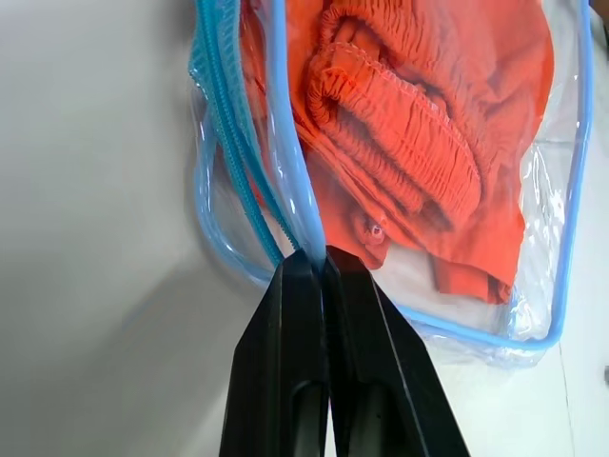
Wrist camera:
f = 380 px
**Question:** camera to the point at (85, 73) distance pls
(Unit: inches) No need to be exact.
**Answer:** Depth: 4 inches.

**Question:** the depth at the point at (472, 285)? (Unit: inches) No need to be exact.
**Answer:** 7 inches or so.

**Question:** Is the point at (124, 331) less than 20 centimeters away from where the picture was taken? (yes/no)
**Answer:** Yes.

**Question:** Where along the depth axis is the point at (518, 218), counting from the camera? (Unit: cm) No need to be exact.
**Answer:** 17 centimeters or so.

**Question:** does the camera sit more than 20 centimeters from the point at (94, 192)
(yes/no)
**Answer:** No.

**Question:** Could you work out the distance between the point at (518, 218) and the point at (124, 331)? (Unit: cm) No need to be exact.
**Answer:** That's roughly 17 centimeters.

